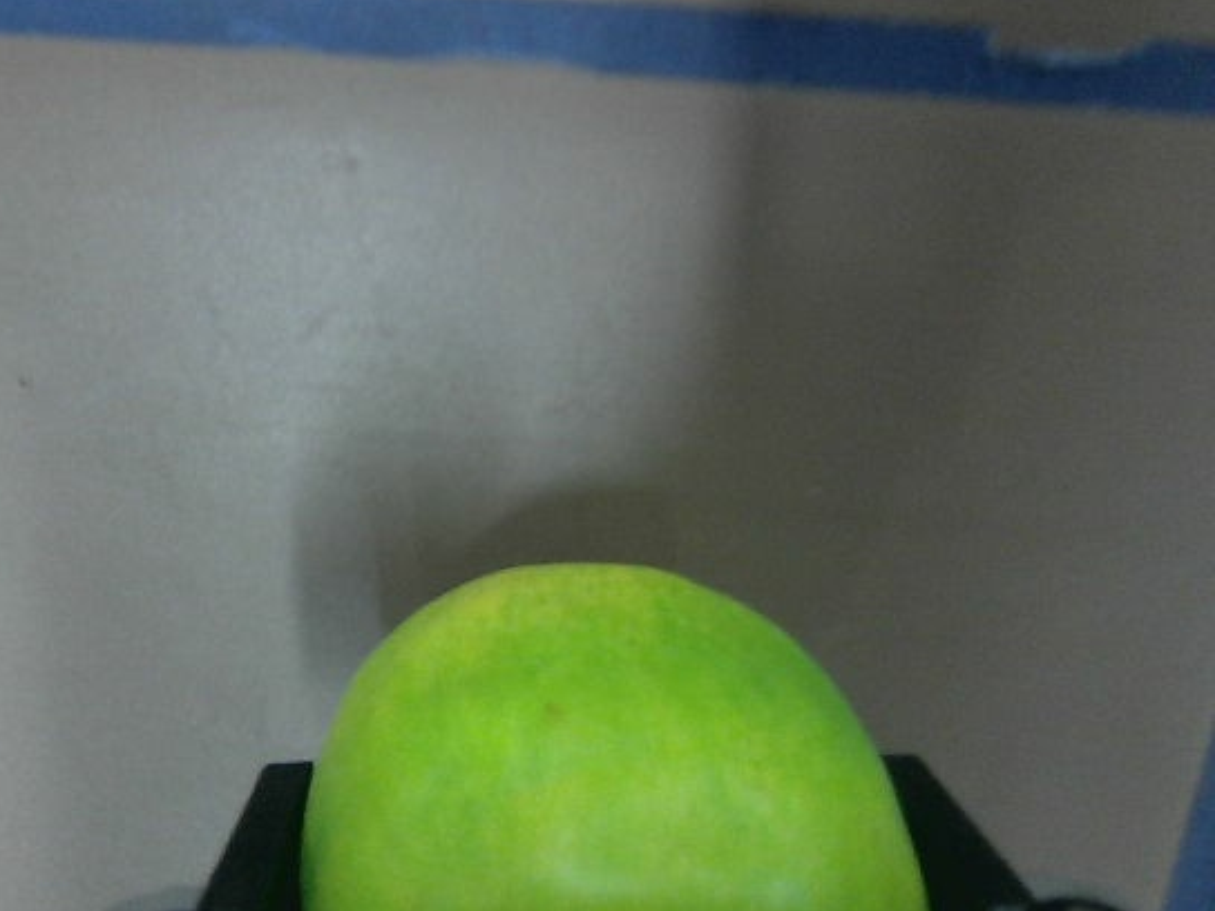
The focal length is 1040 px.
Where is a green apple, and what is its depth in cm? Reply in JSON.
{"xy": [586, 758], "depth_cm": 12.0}
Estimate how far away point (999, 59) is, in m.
0.149
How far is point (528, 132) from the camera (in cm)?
15.5
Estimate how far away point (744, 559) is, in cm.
17.0
